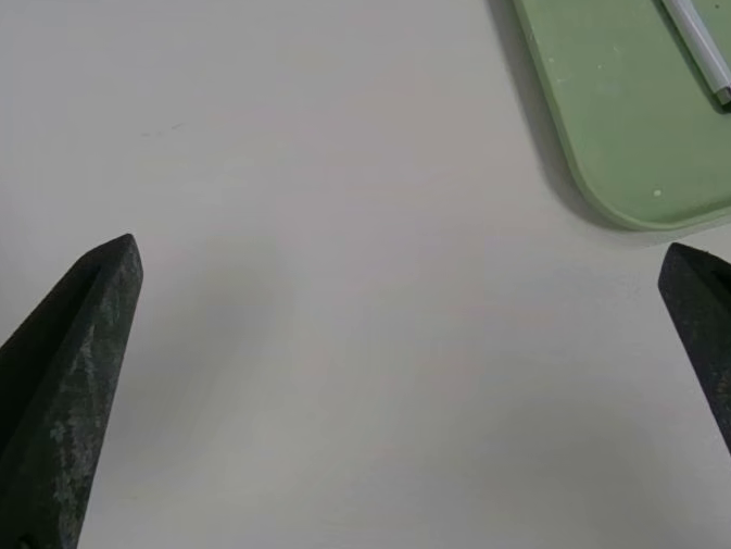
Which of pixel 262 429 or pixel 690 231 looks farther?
pixel 690 231

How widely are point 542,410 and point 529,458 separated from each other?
1.9 cm

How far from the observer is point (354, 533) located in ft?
0.844

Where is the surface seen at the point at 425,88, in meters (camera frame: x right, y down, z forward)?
(0.024, -0.075, 0.285)

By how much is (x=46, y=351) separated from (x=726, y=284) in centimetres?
9.8

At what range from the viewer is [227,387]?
0.857 ft

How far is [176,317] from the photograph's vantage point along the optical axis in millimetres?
264

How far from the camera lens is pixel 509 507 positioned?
263 millimetres

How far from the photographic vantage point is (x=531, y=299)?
0.904 ft

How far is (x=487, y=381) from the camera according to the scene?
0.270 metres

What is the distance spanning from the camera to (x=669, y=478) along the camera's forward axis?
0.885ft

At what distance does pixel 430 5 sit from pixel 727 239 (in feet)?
0.503

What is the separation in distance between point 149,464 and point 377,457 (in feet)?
0.277

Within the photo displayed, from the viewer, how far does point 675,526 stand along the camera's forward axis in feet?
0.876

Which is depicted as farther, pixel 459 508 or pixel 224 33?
pixel 224 33

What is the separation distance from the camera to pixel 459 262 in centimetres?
27.6

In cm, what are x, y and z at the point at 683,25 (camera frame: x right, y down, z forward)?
(13.0, -10.2, 29.0)

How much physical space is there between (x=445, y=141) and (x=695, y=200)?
0.339 ft

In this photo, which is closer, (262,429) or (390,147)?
(262,429)

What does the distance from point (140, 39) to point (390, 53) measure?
3.96 inches

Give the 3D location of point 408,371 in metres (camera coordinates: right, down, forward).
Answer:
(0.016, 0.037, 0.268)
